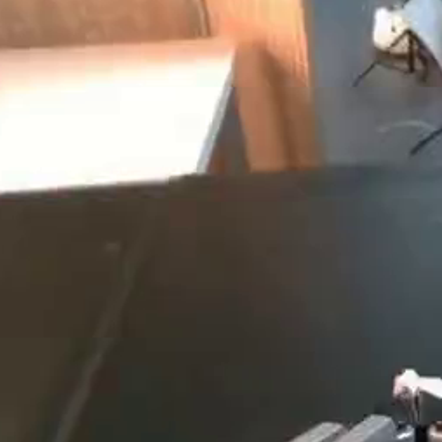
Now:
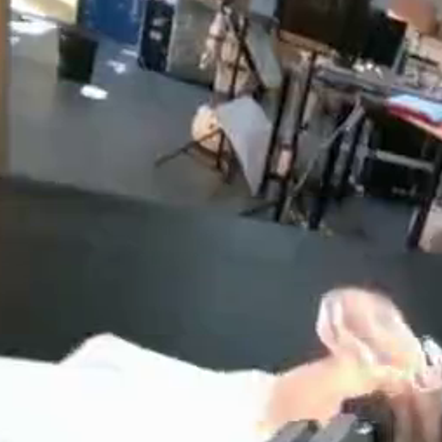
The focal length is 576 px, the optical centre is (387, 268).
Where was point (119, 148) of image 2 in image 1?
[320, 78]
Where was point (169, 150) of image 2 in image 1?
[363, 68]
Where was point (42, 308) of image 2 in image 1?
out of view
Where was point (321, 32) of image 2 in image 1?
out of view
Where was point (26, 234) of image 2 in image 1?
out of view
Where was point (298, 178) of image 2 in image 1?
out of view
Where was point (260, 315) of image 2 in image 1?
out of view
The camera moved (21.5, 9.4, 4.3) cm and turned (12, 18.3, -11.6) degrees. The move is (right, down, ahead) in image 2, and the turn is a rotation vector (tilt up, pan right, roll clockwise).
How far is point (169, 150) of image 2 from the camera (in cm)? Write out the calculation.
Same point in image 1: (363, 68)
Lens distortion: small
With the camera's turn undone = (363, 68) rotated by (-12, -18.3, 11.6) degrees = (207, 169)
Parallax in x = 207 - 169 = 38 px
Pixels from centre = 207 - 387 = -180 px
Depth = (focal length × move right - pixels from centre × move ahead) / parallax = (576 × 21.5 - (-180) × 4.3) / 38 = (12384 - (-774)) / 38 = 13158 / 38 = 346.3 cm
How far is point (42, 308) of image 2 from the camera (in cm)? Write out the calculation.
Same point in image 1: out of view, so can't triangulate
Depth by eye ≈ 36.3 cm
